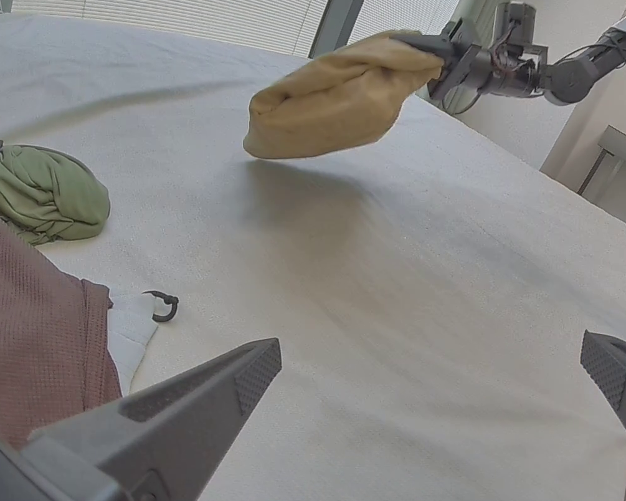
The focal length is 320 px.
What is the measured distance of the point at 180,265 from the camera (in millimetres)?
298

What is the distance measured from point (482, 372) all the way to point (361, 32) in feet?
5.34

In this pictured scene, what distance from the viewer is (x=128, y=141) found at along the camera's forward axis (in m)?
0.41

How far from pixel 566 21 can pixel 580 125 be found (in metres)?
0.79

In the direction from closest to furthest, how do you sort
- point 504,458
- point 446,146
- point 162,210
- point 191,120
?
point 504,458
point 162,210
point 191,120
point 446,146

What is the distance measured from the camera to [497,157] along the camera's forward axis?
3.064 feet

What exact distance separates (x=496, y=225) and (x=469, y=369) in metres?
0.35

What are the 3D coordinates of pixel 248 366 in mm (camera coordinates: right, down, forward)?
(-19, 33, 96)

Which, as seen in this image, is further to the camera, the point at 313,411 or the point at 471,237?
the point at 471,237

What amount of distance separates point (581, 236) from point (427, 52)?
0.63 metres

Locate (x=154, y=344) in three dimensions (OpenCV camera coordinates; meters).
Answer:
(-0.116, 0.069, 0.238)

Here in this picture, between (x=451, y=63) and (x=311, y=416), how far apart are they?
388mm

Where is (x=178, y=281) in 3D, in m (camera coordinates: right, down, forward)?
(-0.115, 0.028, 0.285)

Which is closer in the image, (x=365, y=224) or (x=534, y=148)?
(x=365, y=224)

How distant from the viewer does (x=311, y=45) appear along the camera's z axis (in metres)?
1.41

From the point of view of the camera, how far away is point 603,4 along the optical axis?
101.6 cm

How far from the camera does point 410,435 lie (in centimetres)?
22.4

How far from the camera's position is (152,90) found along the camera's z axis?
531 mm

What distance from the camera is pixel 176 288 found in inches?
10.99

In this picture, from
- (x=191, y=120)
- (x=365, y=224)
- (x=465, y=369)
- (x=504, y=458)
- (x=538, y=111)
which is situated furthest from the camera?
(x=538, y=111)

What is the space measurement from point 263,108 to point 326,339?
10.50 inches

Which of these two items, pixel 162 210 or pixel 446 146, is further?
pixel 446 146

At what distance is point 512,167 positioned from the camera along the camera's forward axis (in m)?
0.90
